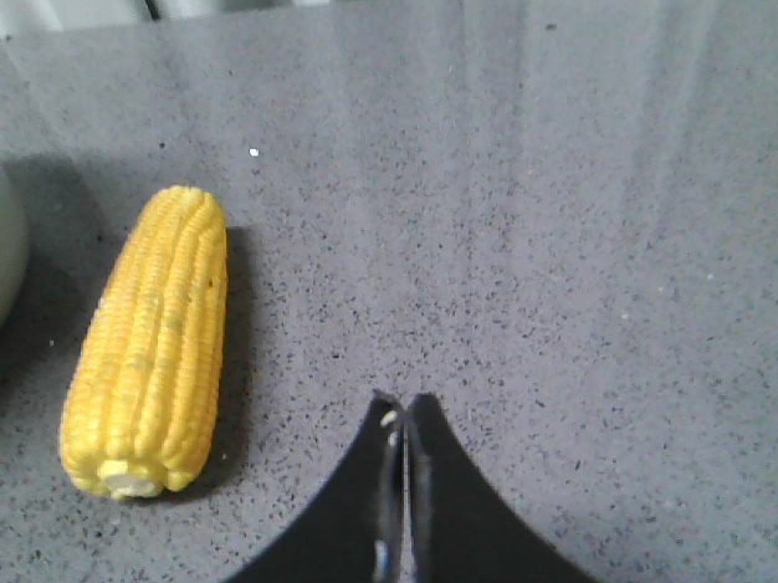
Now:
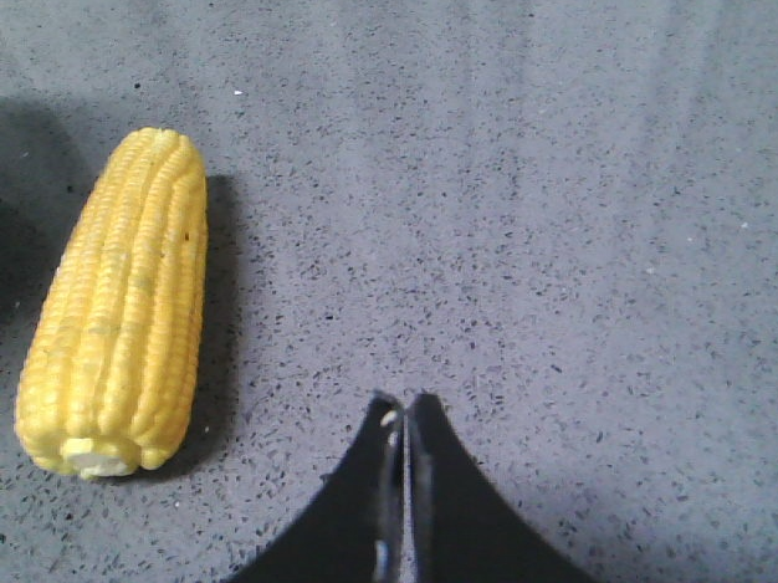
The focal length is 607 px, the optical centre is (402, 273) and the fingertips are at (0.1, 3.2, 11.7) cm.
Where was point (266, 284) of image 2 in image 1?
[279, 325]
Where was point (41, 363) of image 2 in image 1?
[85, 394]
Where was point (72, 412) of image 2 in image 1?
[112, 436]
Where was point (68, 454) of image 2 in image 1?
[105, 474]
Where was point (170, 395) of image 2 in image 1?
[196, 424]
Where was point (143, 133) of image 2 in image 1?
[173, 191]
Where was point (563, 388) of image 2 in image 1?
[546, 421]
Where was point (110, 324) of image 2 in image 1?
[145, 360]
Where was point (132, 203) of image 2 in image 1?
[164, 253]
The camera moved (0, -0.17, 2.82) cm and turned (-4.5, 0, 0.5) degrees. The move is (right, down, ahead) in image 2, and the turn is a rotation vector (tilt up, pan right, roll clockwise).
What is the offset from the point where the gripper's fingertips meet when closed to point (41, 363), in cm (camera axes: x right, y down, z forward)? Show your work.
In image 1: (85, 394)
Lens distortion: small
With the camera's turn undone = (85, 394) rotated by (4.5, 0, -0.5) degrees = (90, 348)
Shift in x = 90 - 41 = 49 px
Pixels from centre = 90 - 402 = -312 px
Depth = (focal length * move right - pixels from centre * move ahead) / shift = (607 * 0 - (-312) * 2.82) / 49 = (0 - (-879.84)) / 49 = 879.84 / 49 = 18.0 cm
Right of the camera = (x - centre x) * depth / focal length = (41 - 402) * 18.0 / 607 = -10.7 cm
Down from the camera = (y - centre y) * depth / focal length = (363 - 273) * 18.0 / 607 = 2.7 cm
Offset = (right, down, depth) - fingertips = (-10.7, 2.7, 18.0) - (0.1, 3.2, 11.7) = (-10.8, -0.5, 6.3) cm
Would closing now pinch that exact spot? no
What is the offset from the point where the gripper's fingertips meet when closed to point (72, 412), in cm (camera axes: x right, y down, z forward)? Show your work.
In image 1: (112, 436)
Lens distortion: small
With the camera's turn undone = (112, 436) rotated by (4.5, 0, -0.5) degrees = (118, 388)
Shift in x = 118 - 72 = 46 px
Pixels from centre = 118 - 402 = -284 px
Depth = (focal length * move right - pixels from centre * move ahead) / shift = (607 * 0 - (-284) * 2.82) / 46 = (0 - (-800.88)) / 46 = 800.88 / 46 = 17.4 cm
Right of the camera ≈ -9.3 cm
Down from the camera ≈ 3.9 cm
Offset = (right, down, depth) - fingertips = (-9.3, 3.9, 17.4) - (0.1, 3.2, 11.7) = (-9.4, 0.7, 5.7) cm
Would closing now pinch that exact spot? no
